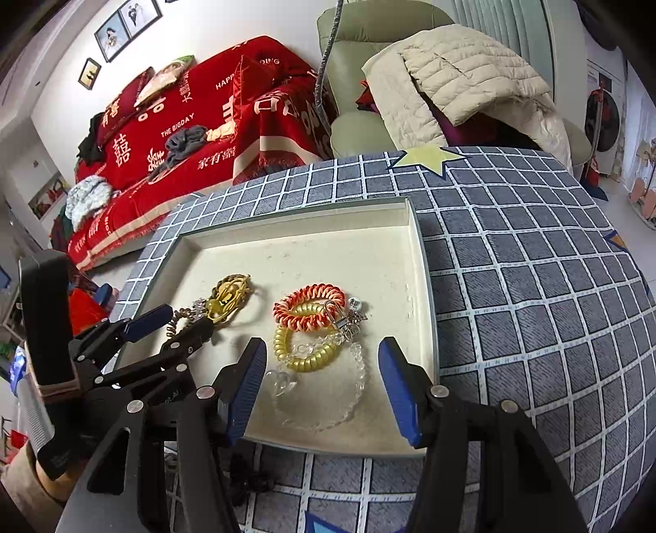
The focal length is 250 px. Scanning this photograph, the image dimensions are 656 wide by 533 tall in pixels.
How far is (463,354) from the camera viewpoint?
0.507ft

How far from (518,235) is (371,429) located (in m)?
0.229

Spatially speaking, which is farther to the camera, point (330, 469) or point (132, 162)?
point (132, 162)

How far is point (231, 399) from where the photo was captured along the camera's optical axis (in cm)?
7.2

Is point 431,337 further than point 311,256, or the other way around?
point 311,256

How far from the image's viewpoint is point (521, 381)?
12.5 cm

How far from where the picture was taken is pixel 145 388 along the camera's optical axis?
110 mm

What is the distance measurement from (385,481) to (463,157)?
0.397m

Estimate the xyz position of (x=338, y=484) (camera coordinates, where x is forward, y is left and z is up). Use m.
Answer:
(0.124, -0.012, -0.133)

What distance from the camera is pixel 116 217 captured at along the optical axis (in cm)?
114.2

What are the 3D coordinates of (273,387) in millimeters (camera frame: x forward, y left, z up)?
(177, 36, -81)

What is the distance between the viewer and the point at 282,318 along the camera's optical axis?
0.607ft

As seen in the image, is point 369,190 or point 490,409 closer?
point 490,409

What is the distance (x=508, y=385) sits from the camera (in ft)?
0.421

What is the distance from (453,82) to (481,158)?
254 millimetres

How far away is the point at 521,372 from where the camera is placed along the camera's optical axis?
0.423ft

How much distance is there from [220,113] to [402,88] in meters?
1.189
